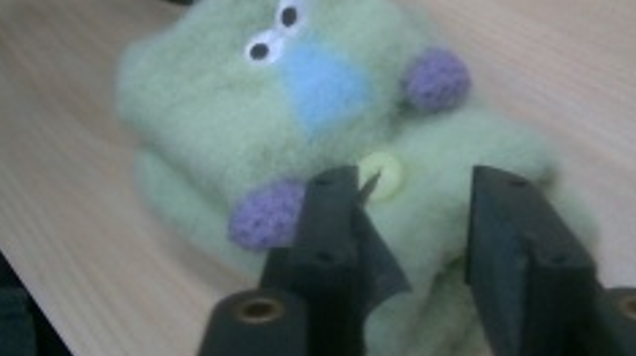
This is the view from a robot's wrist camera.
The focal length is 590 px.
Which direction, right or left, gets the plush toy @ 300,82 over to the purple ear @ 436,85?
Right
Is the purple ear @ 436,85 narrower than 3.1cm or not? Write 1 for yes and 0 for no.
1
